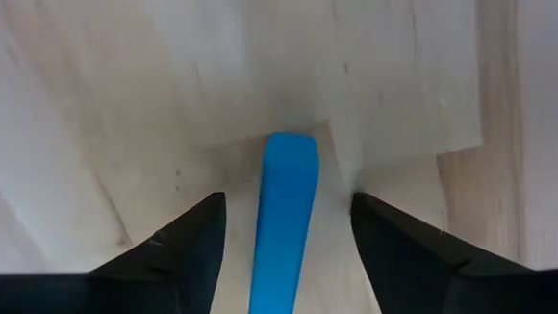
The z-distance from the camera to the point at [101, 65] is 9 cm.
Between the point at [234, 304] and the small solid blue rectangular brick at [283, 220], the one that lies farther from the camera is the point at [234, 304].
In camera coordinates, the point at [369, 19] has a depth of 8 cm.
In this image, the depth of the point at [200, 214] is roughly 8 cm.
From where the picture was taken, the point at [406, 18] is about 8 cm away.
The z-distance from the camera to the point at [98, 130] is 10 cm.
